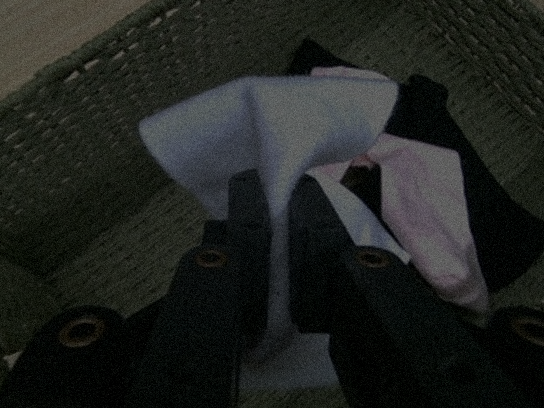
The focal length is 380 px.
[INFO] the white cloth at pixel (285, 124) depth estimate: 11 centimeters.
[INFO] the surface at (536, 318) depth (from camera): 7 centimeters.
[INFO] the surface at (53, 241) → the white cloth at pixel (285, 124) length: 23 centimeters.
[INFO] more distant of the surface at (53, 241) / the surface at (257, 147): The surface at (53, 241).
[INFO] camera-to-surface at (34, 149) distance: 20 centimeters.
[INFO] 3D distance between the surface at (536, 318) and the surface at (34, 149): 23 centimeters.
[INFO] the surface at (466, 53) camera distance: 33 centimeters.
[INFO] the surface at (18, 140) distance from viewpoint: 19 centimeters.
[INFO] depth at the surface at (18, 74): 30 centimeters.
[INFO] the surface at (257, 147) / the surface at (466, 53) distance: 29 centimeters.
